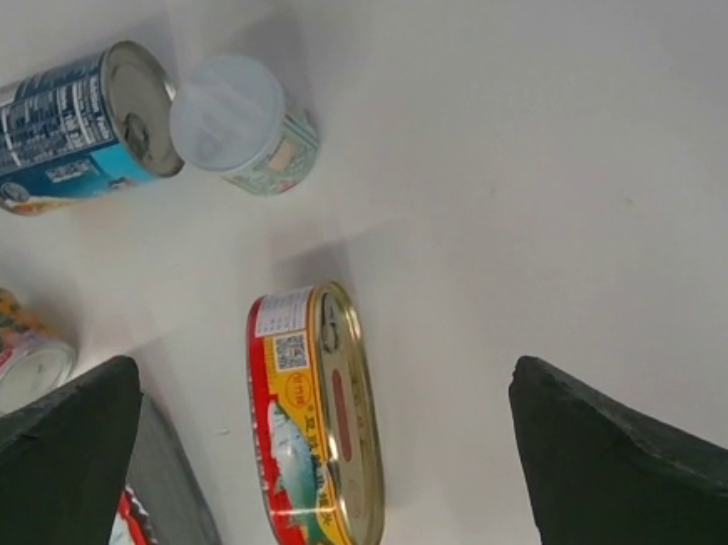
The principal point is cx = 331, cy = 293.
In the camera frame (x right, y down, z forward), what are the coordinates of the light blue lid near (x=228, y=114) if the origin is placed at the point where the gripper's fingertips meet? Use cm.

(-5.4, -11.5, 20.6)

